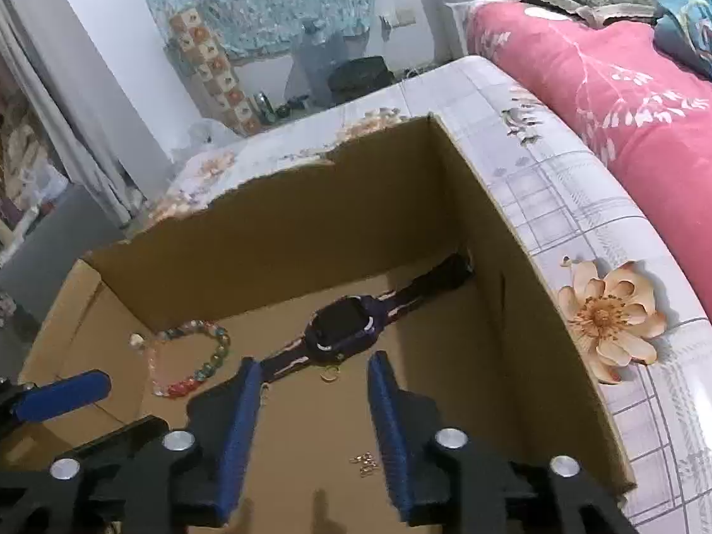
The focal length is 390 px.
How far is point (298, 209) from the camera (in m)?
0.258
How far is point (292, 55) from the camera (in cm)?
180.4
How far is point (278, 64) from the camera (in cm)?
185.8
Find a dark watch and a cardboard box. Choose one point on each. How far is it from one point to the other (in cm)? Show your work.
Dark watch: pixel (351, 324), depth: about 25.7 cm
Cardboard box: pixel (358, 221), depth: about 26.4 cm
Difference in the image plane: about 6.9 cm
Depth difference = 26.4 - 25.7 = 0.7 cm
Distance = sqrt(difference in the image plane^2 + depth difference^2) = sqrt(6.9^2 + 0.7^2) = 6.9 cm
